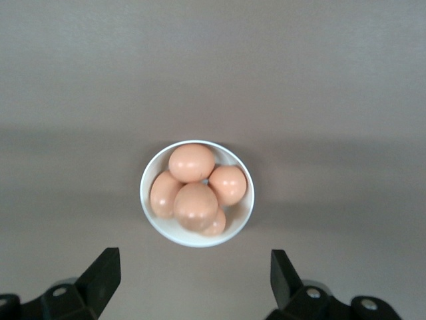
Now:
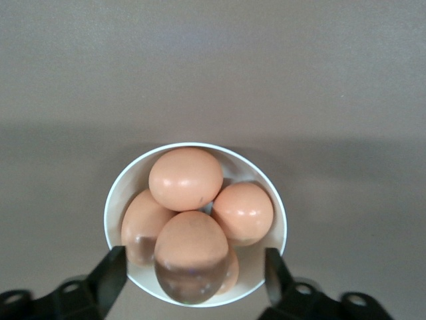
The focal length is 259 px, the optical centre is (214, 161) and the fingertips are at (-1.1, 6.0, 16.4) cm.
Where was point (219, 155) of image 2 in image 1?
[213, 148]
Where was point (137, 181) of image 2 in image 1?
[159, 165]
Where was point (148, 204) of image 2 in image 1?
[168, 179]
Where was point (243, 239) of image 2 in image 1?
[227, 200]
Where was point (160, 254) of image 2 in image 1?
[177, 206]
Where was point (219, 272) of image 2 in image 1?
[212, 216]
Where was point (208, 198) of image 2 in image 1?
[205, 174]
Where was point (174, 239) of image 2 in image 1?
[185, 197]
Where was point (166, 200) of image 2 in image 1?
[179, 175]
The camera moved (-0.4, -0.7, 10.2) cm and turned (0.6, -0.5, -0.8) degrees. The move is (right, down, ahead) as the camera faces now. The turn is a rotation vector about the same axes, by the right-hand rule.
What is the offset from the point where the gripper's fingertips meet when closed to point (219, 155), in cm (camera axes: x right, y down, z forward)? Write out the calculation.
Match in image 1: (213, 148)
Lens distortion: small
With the camera's turn undone = (213, 148) rotated by (-0.6, 0.5, 0.8) degrees = (215, 151)
Disparity in x = 215 - 219 = -4 px, too small to triangulate
Depth by eye: about 17.5 cm
Right of the camera = (x - centre x) * depth / focal length = (219 - 214) * 17.5 / 259 = 0.3 cm
Down from the camera = (y - centre y) * depth / focal length = (155 - 161) * 17.5 / 259 = -0.4 cm
From the fingertips = (right, down, depth) - fingertips = (0.3, -0.4, 17.5) - (-1.1, 6.0, 16.4) = (1.4, -6.4, 1.1) cm
Is that point where the fingertips would close? no
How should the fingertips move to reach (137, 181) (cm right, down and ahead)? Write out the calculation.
Match in image 1: (159, 165)
Lens distortion: small
With the camera's turn undone = (159, 165) rotated by (-0.6, 0.5, 0.8) degrees = (161, 167)
Disparity in x = 161 - 137 = 24 px
Pixels from centre = 161 - 214 = -53 px
Depth = (focal length * move right - pixels from centre * move ahead) / disparity = (259 * (-0.4) - (-53) * 10.2) / 24 = (-103.6 - (-540.6)) / 24 = 437 / 24 = 18.2 cm
Right of the camera = (x - centre x) * depth / focal length = (137 - 214) * 18.2 / 259 = -5.4 cm
Down from the camera = (y - centre y) * depth / focal length = (181 - 161) * 18.2 / 259 = 1.4 cm
From the fingertips = (right, down, depth) - fingertips = (-5.4, 1.4, 18.2) - (-1.1, 6.0, 16.4) = (-4.3, -4.6, 1.8) cm
Is that point where the fingertips would close? no
